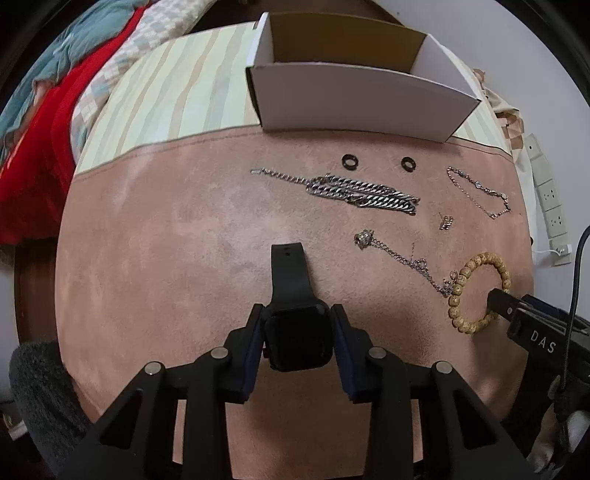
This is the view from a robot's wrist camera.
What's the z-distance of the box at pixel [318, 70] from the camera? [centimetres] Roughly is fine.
11 cm

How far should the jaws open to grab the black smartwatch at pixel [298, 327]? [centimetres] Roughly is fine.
3 cm

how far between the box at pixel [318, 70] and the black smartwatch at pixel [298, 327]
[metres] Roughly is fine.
0.15 m

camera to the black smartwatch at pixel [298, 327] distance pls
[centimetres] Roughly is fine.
10 cm

